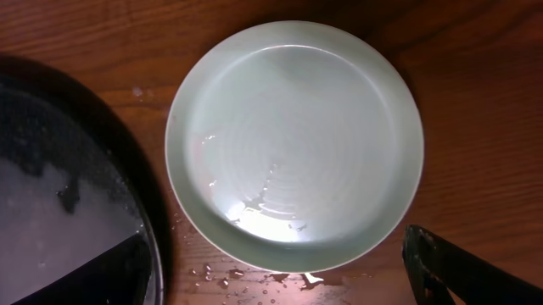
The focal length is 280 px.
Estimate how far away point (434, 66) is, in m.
0.203
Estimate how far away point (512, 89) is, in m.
0.198
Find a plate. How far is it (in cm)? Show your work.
Position in the image: (294, 151)
Endpoints: (165, 146), (422, 146)
Size in the image = 422 - 165 = 257 px
Actual size ≈ 19.1 cm
Distance = focal length * actual size / size in the image = 280 * 19.1 / 257 = 20.8 cm
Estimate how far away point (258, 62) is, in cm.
21.2
